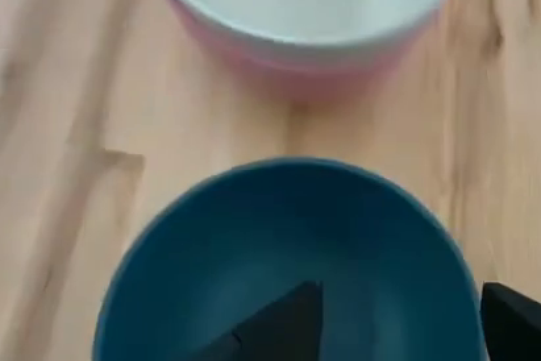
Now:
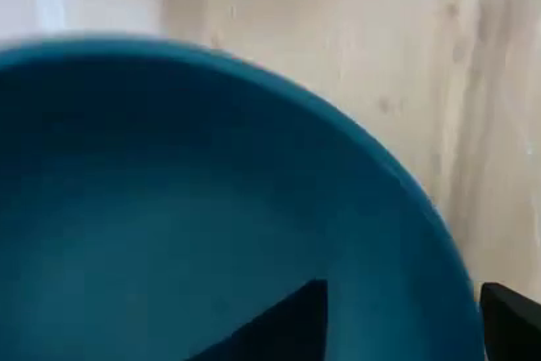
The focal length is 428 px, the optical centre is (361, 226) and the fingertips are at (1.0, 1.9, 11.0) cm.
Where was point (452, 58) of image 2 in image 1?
[439, 193]
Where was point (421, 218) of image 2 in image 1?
[436, 236]
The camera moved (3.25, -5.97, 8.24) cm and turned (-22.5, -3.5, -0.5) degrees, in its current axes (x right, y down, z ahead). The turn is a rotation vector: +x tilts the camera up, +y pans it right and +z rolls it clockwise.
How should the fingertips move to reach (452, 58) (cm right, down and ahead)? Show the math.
Match in image 1: (439, 193)
Lens distortion: small
Corrected for the turn = (439, 193) rotated by (22.5, 3.5, 0.5) degrees = (479, 8)
Disparity in y = 8 − 58 = -50 px
Pixels from centre = 8 − 226 = -218 px
Depth = (focal length × move down − pixels from centre × move ahead) / disparity = (428 × (-5.97) − (-218) × 8.24) / (-50) = (-2555.16 − (-1796.32)) / (-50) = -758.84 / (-50) = 15.2 cm
Right of the camera = (x − centre x) × depth / focal length = (452 − 361) × 15.2 / 428 = 3.2 cm
Down from the camera = (y − centre y) × depth / focal length = (58 − 226) × 15.2 / 428 = -6.0 cm
From the fingertips = (right, down, depth) − fingertips = (3.2, -6.0, 15.2) − (1.0, 1.9, 11.0) = (2.2, -7.9, 4.2) cm
Between the fingers? no
